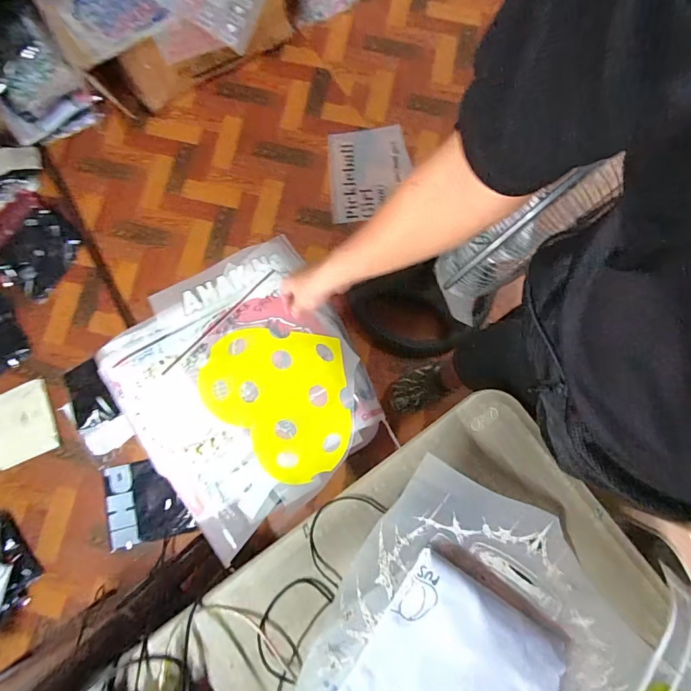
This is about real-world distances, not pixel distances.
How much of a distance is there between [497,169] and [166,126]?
5.625ft

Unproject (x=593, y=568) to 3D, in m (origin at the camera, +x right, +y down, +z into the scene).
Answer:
(0.325, 0.292, 0.550)

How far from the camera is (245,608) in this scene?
533mm

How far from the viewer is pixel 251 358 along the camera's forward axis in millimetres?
699

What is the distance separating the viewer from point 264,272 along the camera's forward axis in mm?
730

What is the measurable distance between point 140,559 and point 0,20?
1.921 meters

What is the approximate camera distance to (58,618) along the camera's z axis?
1.343 metres

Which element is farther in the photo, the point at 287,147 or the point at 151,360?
the point at 287,147

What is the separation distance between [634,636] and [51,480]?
154.1cm

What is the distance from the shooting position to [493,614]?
0.503 metres

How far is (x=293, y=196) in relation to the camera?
4.923 ft

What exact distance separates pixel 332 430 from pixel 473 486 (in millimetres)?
250

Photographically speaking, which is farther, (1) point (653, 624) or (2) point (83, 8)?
(2) point (83, 8)

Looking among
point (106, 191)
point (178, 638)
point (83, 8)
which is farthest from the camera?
point (106, 191)

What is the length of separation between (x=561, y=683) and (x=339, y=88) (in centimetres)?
184.7

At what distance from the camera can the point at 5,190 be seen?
1481 mm

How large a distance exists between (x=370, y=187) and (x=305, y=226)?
0.941 feet

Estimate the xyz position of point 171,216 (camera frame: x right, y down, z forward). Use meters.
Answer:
(-0.656, -0.488, 1.512)

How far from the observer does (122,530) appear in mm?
1284

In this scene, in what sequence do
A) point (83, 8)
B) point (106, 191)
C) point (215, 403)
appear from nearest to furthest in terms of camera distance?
point (215, 403), point (83, 8), point (106, 191)

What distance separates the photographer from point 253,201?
58.53 inches

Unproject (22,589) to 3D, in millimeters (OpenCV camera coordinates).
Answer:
(-984, 741, 1251)

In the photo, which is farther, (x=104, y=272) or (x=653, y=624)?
(x=104, y=272)
